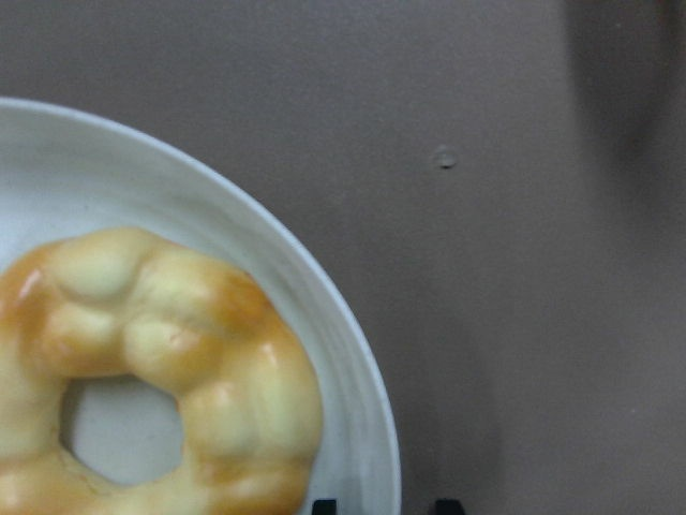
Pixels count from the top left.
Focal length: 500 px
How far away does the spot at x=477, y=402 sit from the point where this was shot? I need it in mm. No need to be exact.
~153 mm
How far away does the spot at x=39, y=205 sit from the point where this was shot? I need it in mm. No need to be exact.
~143 mm
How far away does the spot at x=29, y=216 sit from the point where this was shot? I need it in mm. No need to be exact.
~143 mm
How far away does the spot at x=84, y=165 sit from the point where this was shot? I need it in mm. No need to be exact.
~141 mm
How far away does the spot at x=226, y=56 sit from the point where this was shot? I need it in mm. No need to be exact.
~143 mm
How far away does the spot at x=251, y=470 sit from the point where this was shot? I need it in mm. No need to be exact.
~136 mm
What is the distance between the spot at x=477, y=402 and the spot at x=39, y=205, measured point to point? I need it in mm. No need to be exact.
~143 mm
